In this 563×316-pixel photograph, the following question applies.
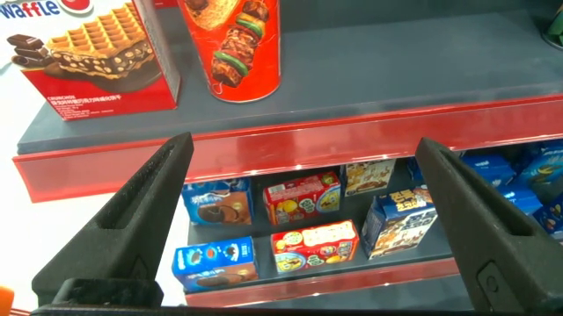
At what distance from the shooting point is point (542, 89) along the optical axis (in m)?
0.23

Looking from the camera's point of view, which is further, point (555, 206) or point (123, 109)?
point (555, 206)

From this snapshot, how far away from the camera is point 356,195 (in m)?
0.59

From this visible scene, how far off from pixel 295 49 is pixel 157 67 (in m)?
0.13

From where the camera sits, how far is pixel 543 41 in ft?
0.91

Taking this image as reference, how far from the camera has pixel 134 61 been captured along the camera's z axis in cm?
19.1

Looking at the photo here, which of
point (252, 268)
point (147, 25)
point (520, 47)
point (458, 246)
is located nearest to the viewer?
point (458, 246)

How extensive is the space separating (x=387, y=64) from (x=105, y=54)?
0.732ft

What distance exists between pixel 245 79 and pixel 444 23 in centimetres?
24.1

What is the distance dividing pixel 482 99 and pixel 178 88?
24.8cm

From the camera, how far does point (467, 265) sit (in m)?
0.09

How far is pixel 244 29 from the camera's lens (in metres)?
0.18

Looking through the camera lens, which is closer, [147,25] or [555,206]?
[147,25]

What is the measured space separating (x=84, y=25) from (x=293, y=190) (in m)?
0.40

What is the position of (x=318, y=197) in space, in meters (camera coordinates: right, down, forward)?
(0.068, 0.064, 0.526)

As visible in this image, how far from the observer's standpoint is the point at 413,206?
1.400 feet

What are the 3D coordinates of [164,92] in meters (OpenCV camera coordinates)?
(-0.086, -0.052, 0.213)

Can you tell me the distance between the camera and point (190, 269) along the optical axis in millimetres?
434

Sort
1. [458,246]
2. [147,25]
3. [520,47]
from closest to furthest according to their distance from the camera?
[458,246], [147,25], [520,47]

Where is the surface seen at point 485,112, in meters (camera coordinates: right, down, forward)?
(0.160, -0.038, 0.222)

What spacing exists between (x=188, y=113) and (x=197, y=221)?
379mm

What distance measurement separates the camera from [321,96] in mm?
229

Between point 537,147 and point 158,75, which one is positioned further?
point 537,147
